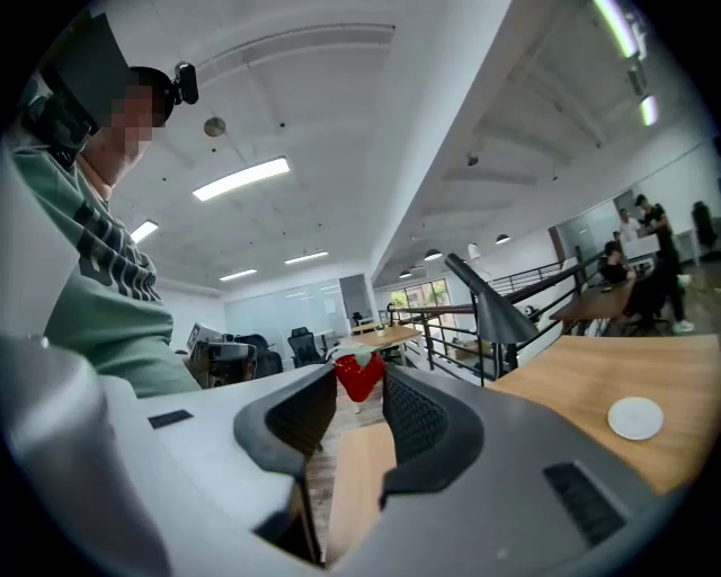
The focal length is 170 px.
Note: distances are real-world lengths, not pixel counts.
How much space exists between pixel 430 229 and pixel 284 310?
5910 millimetres

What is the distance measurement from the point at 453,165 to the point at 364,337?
12.743 ft

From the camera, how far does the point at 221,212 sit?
2902 millimetres

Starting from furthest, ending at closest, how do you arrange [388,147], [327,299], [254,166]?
1. [327,299]
2. [388,147]
3. [254,166]

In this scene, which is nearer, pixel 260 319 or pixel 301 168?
pixel 301 168

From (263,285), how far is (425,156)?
5.77 metres

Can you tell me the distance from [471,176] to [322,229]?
428.7 cm

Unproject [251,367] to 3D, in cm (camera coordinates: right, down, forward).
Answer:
(-21.3, 16.6, 28.1)

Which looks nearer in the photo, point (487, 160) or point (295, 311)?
point (487, 160)

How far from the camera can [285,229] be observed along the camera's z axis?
443.5 cm

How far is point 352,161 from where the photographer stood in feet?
8.82

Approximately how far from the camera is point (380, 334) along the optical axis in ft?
7.32

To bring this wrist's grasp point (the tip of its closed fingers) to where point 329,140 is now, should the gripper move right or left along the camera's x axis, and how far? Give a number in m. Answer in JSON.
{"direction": "left", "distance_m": 0.465}

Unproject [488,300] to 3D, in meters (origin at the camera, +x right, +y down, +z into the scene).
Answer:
(0.325, 0.043, 0.370)

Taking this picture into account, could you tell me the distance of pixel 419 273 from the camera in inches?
287.92

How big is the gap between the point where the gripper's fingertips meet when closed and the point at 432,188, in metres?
1.85

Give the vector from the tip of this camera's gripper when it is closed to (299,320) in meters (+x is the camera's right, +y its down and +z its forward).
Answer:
(-1.968, 1.146, 5.142)

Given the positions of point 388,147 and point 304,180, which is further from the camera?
point 304,180

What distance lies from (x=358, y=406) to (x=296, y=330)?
1.96 meters

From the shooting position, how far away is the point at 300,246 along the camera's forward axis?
5.37 meters

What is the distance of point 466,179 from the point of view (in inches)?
134.24

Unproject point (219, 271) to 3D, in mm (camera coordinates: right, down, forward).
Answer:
(-4929, -438, 4929)

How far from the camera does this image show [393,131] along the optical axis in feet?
5.32

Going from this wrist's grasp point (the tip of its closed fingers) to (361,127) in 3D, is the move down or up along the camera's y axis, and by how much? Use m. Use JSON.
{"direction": "up", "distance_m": 2.374}

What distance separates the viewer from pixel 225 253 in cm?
447.5

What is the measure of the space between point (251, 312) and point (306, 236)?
3.16 meters

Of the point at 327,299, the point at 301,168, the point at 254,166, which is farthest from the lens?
the point at 327,299
